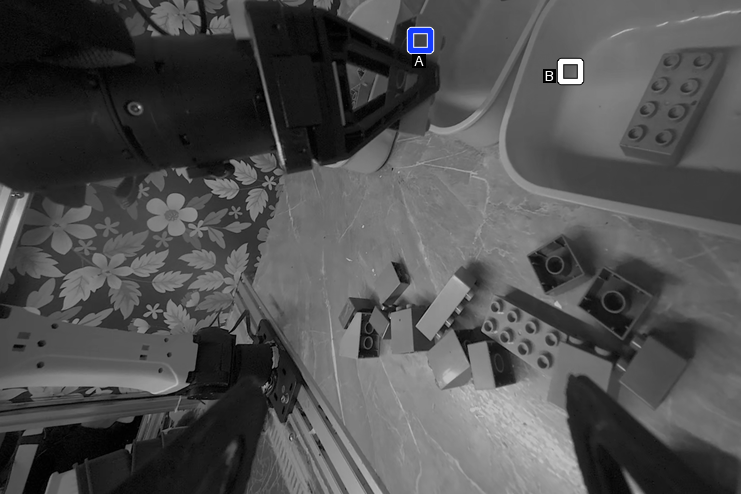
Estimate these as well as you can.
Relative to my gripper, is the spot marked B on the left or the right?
Right
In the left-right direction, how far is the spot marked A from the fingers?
9mm right
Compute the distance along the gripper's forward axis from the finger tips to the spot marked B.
223mm
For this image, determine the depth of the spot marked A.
188mm
